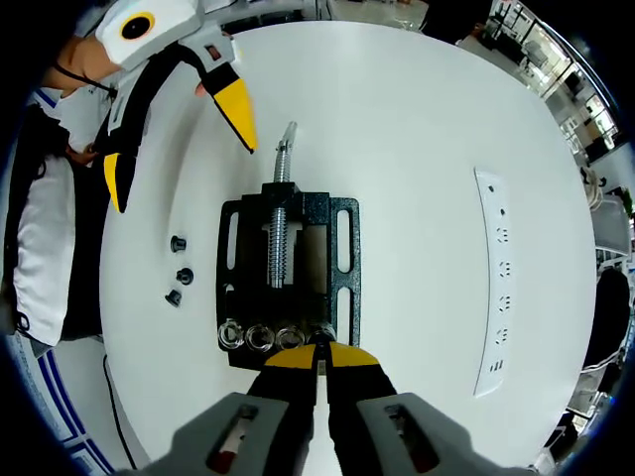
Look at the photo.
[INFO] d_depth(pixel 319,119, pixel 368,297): 32mm
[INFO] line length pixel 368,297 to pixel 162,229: 248mm
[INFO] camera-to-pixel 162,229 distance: 203mm
